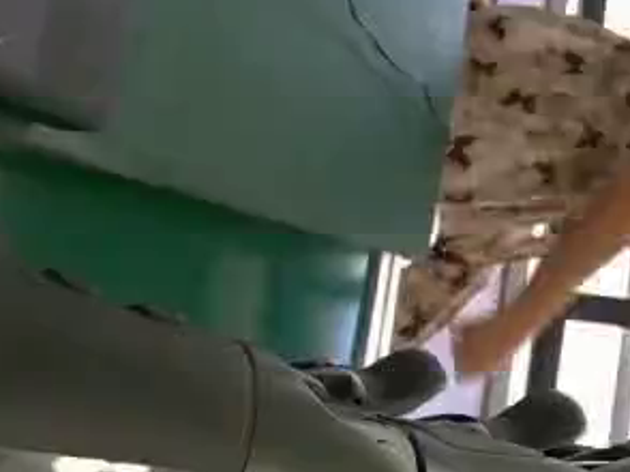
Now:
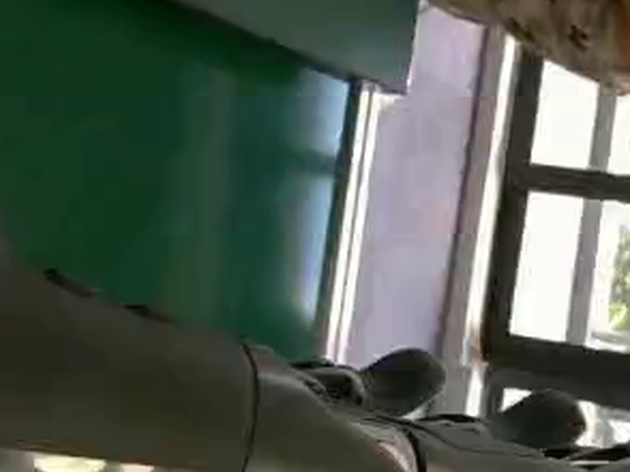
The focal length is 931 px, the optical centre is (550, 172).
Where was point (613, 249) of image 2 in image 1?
out of view
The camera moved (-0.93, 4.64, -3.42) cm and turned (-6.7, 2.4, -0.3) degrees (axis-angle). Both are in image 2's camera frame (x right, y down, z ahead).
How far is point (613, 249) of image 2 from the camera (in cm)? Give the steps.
Match in image 1: out of view, so can't triangulate
Depth ≈ 263.5 cm
